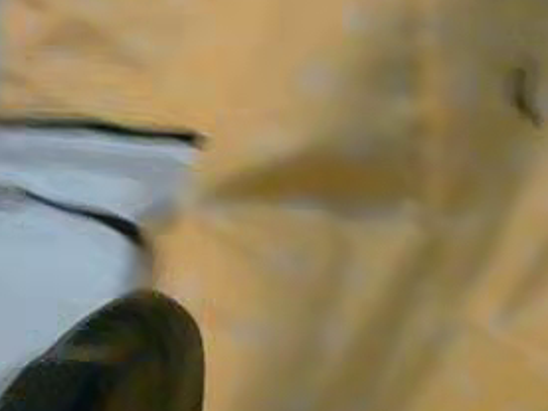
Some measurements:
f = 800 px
- depth of the spot at pixel (38, 394)
Answer in a sentence.
- The camera is 7.6 centimetres from the spot at pixel (38, 394).
- Camera-to-spot at pixel (179, 334) range? Answer in a sentence.
- I'd say 9.8 centimetres.
- How far is it from the spot at pixel (46, 360) over to the spot at pixel (68, 402)? Tell me briefly.
- approx 1.1 centimetres
